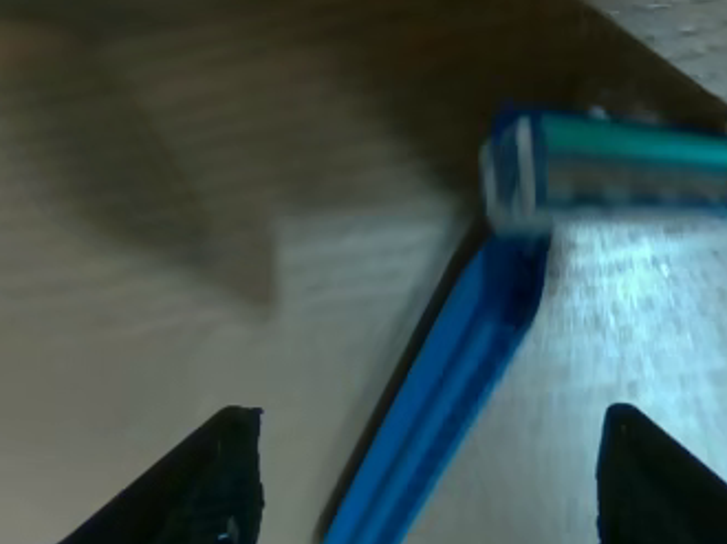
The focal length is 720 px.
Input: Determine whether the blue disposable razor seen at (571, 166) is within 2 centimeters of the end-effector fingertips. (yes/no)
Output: No.
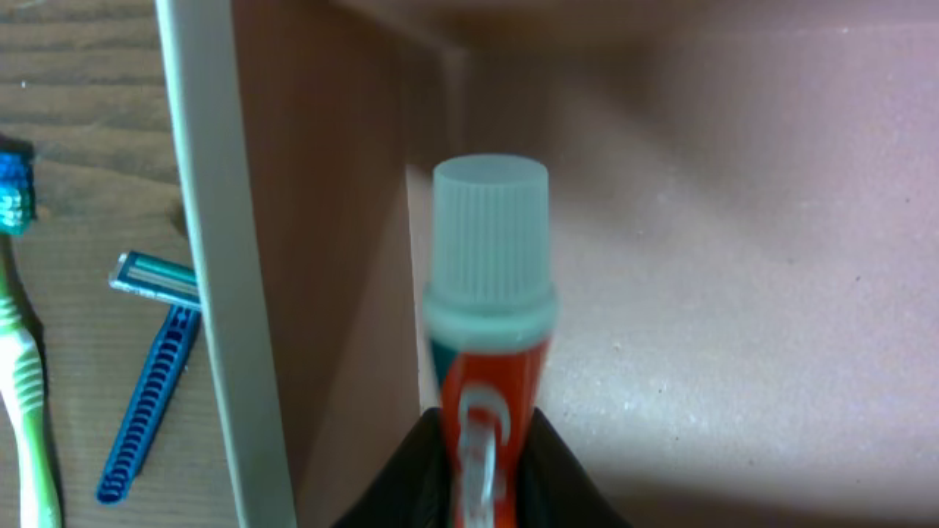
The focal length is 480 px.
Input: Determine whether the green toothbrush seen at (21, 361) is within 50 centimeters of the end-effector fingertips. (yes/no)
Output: Yes.
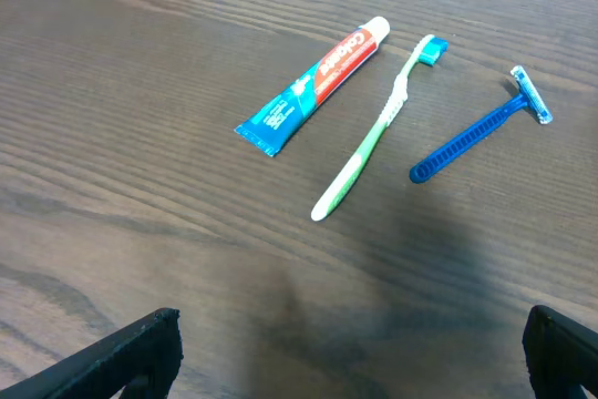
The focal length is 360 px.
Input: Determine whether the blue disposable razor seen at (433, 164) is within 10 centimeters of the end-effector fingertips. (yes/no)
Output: No.
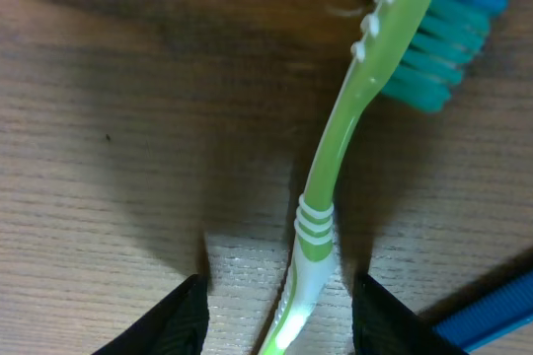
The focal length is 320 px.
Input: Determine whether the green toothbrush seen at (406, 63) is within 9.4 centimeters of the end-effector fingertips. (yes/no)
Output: Yes.
